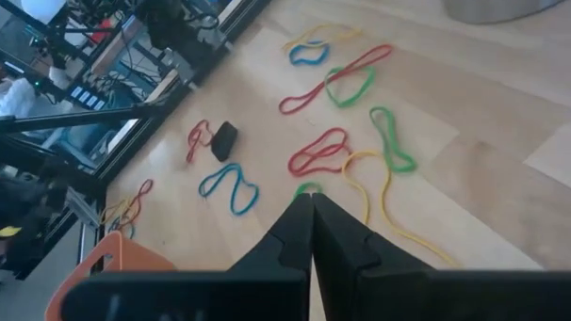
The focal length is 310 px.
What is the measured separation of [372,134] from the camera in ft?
0.95

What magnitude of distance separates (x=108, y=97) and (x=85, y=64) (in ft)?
0.69

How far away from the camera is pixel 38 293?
0.59 m

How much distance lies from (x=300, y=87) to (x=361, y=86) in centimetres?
9.4

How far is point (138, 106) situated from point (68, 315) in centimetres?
63.9

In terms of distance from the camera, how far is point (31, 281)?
0.64 m

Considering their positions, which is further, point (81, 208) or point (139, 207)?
point (81, 208)

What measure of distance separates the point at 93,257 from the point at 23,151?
340 mm

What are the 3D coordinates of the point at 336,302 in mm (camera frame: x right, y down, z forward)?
(14, 38, 81)

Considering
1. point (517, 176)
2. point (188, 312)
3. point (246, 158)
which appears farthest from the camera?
point (246, 158)

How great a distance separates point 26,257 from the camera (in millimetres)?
661

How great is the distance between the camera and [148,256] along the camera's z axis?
0.34 meters

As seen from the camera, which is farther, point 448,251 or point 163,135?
point 163,135

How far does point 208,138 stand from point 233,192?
139mm

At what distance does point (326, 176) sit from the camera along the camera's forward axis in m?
0.30

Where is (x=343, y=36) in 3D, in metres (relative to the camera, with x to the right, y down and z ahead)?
(0.075, -0.161, 0.398)

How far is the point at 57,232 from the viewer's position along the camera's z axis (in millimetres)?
659

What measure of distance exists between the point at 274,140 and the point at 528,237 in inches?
10.26

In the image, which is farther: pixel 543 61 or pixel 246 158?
pixel 246 158

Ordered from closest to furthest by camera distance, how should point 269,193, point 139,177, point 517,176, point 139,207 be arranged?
point 517,176 < point 269,193 < point 139,207 < point 139,177

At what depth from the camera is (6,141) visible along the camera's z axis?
20.52 inches

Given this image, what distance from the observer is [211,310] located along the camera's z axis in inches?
1.39

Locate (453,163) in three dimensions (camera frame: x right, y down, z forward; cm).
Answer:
(12.6, 0.2, 23.0)
